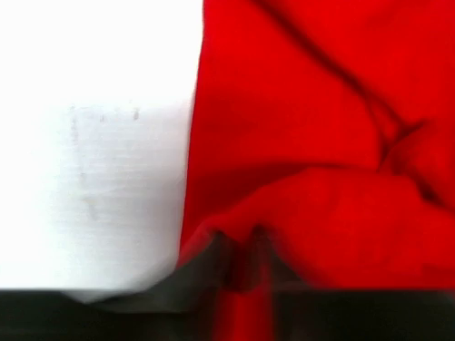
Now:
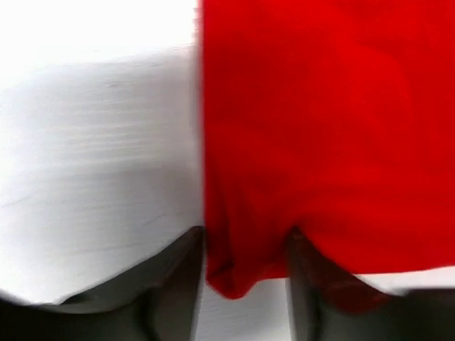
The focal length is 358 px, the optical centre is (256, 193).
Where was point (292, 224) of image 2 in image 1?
moved
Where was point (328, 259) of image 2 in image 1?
on the gripper
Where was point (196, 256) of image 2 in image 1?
on the gripper
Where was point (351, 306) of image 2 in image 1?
on the gripper
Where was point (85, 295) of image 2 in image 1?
on the gripper
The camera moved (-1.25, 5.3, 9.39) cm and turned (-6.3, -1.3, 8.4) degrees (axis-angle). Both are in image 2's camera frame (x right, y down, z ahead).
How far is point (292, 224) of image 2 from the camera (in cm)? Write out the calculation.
In image 1: it moved, so can't triangulate
Estimated depth ≈ 15.2 cm
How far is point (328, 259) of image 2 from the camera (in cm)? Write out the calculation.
In image 1: it moves with the camera, so can't triangulate
Estimated depth ≈ 10.4 cm
